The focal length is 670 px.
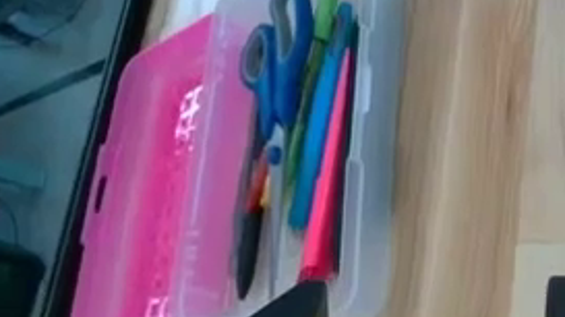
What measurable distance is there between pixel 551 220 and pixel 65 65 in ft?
11.290

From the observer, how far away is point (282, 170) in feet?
1.193

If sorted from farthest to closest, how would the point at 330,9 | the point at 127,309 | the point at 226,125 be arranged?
the point at 127,309, the point at 226,125, the point at 330,9

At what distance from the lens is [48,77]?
358.7 centimetres

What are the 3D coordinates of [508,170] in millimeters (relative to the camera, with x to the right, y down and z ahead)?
(98, 5, 280)

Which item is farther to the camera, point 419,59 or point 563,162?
point 419,59

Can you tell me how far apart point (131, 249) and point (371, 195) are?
9.72 inches

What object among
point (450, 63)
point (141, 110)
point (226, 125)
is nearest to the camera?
point (450, 63)

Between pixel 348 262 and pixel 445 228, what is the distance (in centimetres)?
4.8

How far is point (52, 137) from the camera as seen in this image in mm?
3308

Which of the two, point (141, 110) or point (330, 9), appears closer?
point (330, 9)

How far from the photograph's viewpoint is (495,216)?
27.7 cm

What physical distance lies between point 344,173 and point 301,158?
30 mm

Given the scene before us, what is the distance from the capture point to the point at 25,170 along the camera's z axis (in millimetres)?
3362

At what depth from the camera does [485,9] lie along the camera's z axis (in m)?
0.321

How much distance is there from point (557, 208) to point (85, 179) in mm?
429

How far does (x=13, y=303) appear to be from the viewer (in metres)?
2.701

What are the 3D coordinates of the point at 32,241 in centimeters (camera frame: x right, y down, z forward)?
(-108.1, 36.9, 310.2)

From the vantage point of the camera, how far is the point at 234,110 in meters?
0.424

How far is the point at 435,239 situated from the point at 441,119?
6.0 cm

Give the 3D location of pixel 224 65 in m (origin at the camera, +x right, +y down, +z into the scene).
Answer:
(-0.034, -0.057, 0.430)

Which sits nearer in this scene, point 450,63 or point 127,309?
point 450,63

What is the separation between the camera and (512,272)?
26.2 cm
